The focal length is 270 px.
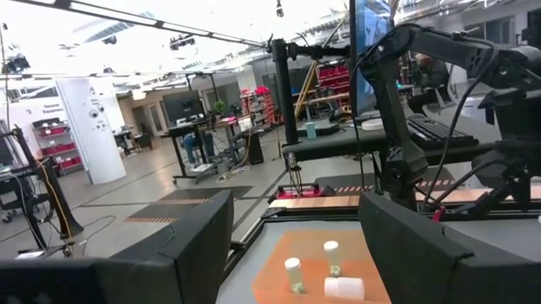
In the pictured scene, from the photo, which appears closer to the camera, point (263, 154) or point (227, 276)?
point (227, 276)

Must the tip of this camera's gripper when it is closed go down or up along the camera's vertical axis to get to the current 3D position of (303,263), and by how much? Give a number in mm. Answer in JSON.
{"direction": "down", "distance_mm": 206}

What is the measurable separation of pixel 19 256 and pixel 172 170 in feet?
9.341

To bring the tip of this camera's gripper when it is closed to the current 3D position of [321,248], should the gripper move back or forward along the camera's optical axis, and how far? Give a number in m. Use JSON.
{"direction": "forward", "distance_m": 0.447}

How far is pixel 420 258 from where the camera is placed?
69mm

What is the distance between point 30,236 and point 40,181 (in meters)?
0.965

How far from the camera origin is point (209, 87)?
215.60 inches

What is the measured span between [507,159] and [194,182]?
4332mm

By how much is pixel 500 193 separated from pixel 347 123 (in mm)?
679

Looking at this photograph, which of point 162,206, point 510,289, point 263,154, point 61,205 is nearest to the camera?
point 510,289

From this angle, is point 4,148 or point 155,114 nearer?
point 4,148

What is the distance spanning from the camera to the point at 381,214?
0.088 meters

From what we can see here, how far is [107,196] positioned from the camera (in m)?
4.662

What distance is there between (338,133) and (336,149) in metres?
0.113

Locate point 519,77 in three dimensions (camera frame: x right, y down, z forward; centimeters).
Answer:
(35.4, -11.1, 38.9)

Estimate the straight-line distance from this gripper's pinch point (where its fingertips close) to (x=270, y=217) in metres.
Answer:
0.696

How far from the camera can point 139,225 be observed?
3216mm

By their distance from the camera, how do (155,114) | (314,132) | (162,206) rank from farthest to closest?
(155,114), (162,206), (314,132)

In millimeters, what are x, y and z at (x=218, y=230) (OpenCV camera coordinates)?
(-17, 24, 84)

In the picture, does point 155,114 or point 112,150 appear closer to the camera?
point 112,150

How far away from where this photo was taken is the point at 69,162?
553.8 cm

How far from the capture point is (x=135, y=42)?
4.977 meters

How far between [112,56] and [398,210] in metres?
5.977

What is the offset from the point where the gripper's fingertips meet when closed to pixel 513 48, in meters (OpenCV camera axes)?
(0.340, -0.173, 0.285)

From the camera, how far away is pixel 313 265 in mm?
551

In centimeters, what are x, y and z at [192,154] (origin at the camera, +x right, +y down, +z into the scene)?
(-137.6, 0.7, 467.3)

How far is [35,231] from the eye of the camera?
2.749 m
